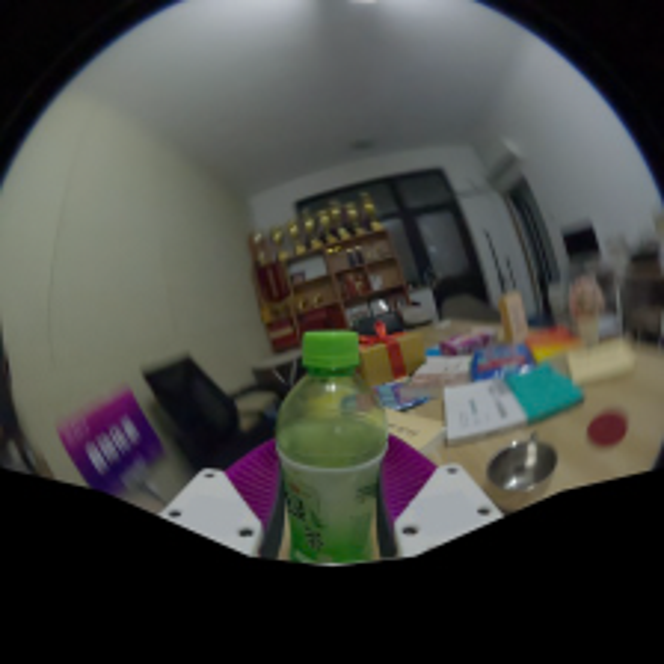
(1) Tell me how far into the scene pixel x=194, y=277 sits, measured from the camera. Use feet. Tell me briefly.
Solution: That's 6.2 ft.
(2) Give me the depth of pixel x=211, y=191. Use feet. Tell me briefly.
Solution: 7.6 ft, roughly.
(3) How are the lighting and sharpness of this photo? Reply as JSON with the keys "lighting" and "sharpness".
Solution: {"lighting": "dim indoor light", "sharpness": "soft and somewhat blurry, especially in the background"}
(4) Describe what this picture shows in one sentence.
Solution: A fisheye view of an office shows a green-capped plastic bottle at the gripper in front of a cluttered table, with a shelf topped by gold trophies in the background.
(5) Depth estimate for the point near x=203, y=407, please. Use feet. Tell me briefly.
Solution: Depth: 3.9 ft.
